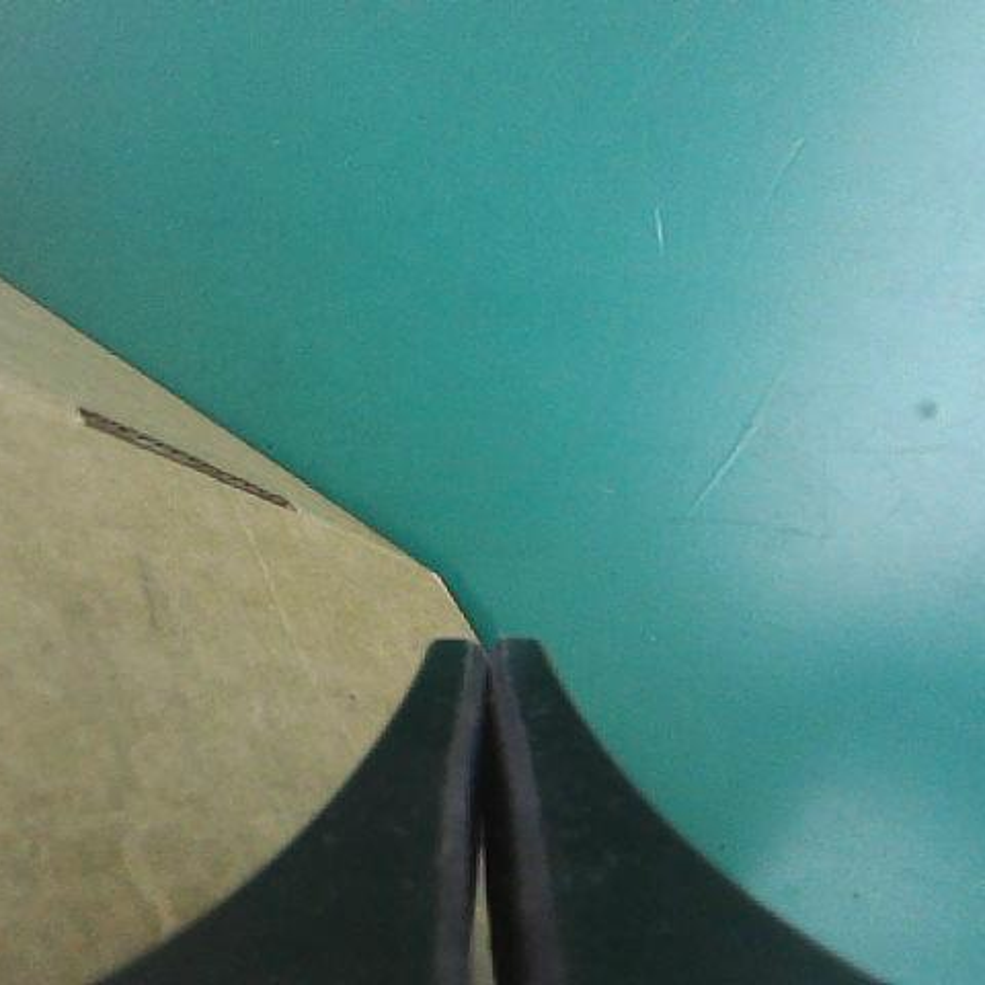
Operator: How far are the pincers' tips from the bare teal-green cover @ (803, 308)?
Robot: That's about 142 millimeters.
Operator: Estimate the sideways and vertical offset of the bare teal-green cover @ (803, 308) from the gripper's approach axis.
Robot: Move 72 millimeters to the right and 21 millimeters up.
